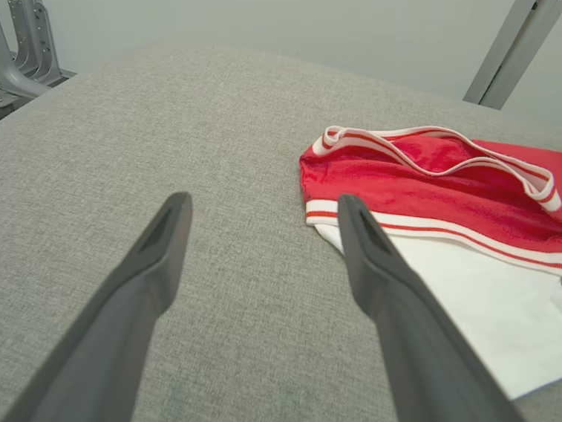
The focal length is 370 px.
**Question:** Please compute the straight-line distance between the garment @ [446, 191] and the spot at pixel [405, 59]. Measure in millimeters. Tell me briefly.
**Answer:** The spot at pixel [405, 59] lies at a distance from the garment @ [446, 191] of about 545 millimeters.

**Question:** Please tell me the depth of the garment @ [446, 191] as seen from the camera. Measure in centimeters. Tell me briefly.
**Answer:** Seen from the camera, the garment @ [446, 191] lies at a depth of 24.9 centimeters.

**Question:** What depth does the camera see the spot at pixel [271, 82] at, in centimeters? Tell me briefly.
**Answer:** Measured from the camera, the spot at pixel [271, 82] is 36.7 centimeters away.

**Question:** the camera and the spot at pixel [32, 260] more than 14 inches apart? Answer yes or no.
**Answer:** no

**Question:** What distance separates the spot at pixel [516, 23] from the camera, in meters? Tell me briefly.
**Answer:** The depth of the spot at pixel [516, 23] is 0.626 meters.

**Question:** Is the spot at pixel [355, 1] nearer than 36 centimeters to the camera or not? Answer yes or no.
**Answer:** no

